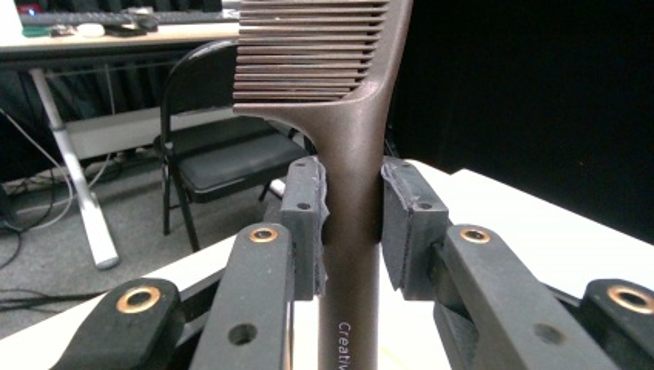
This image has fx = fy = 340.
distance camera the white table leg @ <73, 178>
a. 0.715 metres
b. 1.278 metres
b.
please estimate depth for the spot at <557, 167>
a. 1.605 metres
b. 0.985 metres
b.
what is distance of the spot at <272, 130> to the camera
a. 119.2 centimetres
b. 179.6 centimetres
a.
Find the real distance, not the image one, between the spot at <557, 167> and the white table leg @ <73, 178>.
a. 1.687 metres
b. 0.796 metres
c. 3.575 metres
a.
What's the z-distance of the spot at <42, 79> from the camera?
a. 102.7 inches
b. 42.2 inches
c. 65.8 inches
b.
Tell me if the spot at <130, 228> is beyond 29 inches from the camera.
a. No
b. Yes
b.
